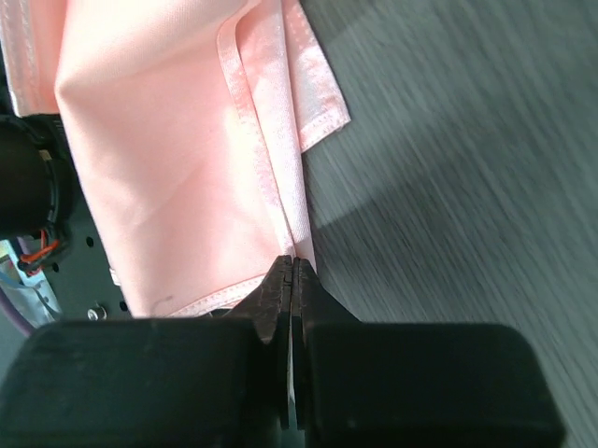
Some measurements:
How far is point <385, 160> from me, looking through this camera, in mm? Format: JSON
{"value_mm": 133}
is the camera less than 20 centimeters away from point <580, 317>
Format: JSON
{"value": true}
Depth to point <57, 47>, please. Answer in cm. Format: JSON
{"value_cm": 16.9}
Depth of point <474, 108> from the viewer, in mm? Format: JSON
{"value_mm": 118}
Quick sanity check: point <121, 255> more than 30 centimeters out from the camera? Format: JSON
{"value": false}
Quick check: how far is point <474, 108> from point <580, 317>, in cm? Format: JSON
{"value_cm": 7.6}
